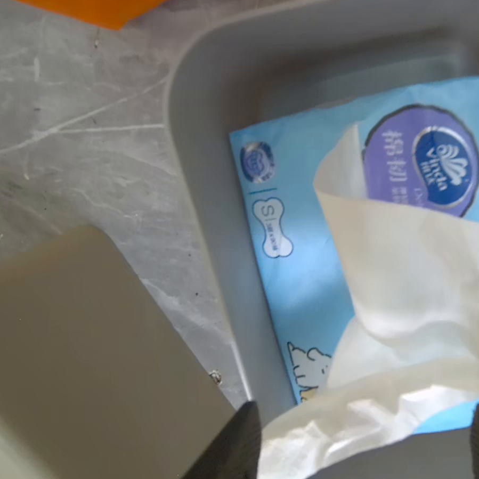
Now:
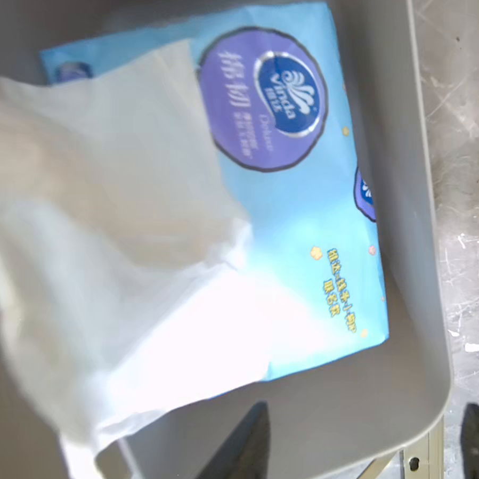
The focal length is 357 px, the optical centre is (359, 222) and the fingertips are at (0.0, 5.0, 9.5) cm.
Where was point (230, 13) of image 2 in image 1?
[394, 93]
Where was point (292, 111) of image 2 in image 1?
[444, 182]
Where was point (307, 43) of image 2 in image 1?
[464, 117]
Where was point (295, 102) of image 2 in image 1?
[448, 174]
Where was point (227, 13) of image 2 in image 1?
[391, 93]
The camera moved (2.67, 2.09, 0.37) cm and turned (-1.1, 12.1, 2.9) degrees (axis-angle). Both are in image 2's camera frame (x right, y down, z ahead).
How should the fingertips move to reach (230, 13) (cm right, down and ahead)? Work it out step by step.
In image 1: (394, 93)
Lens distortion: small
Without the rotation = (394, 93) rotated by (1.1, -12.1, -2.9) degrees = (311, 85)
Shift in x = 311 - 230 = 81 px
Pixels from centre = 311 - 359 = -48 px
Depth = (focal length * move right - pixels from centre * move ahead) / shift = (357 * 2.67 - (-48) * 0.37) / 81 = (953.19 - (-17.76)) / 81 = 970.95 / 81 = 12.0 cm
Right of the camera ~ -4.4 cm
Down from the camera ~ -6.6 cm
From the fingertips = (right, down, depth) - fingertips = (-4.4, -6.6, 12.0) - (0.0, 5.0, 9.5) = (-4.4, -11.6, 2.5) cm
Between the fingers? no
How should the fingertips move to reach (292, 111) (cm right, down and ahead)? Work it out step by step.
In image 1: (444, 182)
Lens distortion: small
Without the rotation = (444, 182) rotated by (1.1, -12.1, -2.9) degrees = (365, 174)
Shift in x = 365 - 292 = 73 px
Pixels from centre = 365 - 359 = 6 px
Depth = (focal length * move right - pixels from centre * move ahead) / shift = (357 * 2.67 - 6 * 0.37) / 73 = (953.19 - 2.22) / 73 = 950.97 / 73 = 13.0 cm
Right of the camera ~ -2.5 cm
Down from the camera ~ -3.8 cm
From the fingertips = (right, down, depth) - fingertips = (-2.5, -3.8, 13.0) - (0.0, 5.0, 9.5) = (-2.5, -8.8, 3.5) cm
Between the fingers? no
